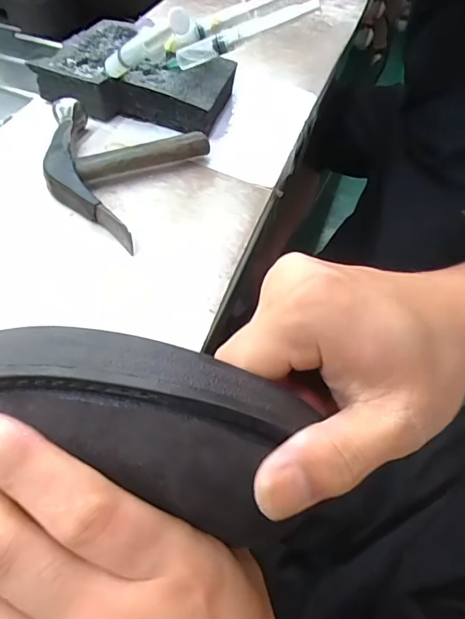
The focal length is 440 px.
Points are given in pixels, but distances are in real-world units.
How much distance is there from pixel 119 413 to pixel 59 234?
23.3 centimetres

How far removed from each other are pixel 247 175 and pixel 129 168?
0.385m

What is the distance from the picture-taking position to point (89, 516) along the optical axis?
130 millimetres

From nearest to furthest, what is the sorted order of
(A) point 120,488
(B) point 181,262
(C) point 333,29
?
(A) point 120,488 → (B) point 181,262 → (C) point 333,29

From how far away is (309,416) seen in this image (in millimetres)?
163

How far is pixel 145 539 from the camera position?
0.138 m

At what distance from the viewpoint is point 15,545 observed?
12.8 cm

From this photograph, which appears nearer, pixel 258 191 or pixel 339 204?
pixel 258 191

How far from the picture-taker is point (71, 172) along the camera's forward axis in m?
0.328

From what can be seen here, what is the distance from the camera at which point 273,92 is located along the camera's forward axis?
51.4cm

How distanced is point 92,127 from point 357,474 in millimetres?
380

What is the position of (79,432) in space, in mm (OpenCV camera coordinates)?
(-50, 40, 144)

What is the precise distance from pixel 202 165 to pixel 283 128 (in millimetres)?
246

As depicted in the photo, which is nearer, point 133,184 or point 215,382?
point 215,382

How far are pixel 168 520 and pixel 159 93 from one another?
1.178 feet

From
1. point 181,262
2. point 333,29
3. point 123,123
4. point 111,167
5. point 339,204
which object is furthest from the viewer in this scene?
point 339,204

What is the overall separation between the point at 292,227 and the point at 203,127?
0.887m

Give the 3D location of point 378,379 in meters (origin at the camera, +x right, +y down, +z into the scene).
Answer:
(0.053, 0.026, 0.160)

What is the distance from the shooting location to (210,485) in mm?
147

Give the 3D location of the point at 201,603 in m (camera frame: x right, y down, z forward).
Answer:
(-0.010, 0.094, 0.140)

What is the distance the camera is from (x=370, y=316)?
0.159 metres

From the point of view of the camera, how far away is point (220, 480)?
0.485ft

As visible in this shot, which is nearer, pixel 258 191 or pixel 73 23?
pixel 258 191
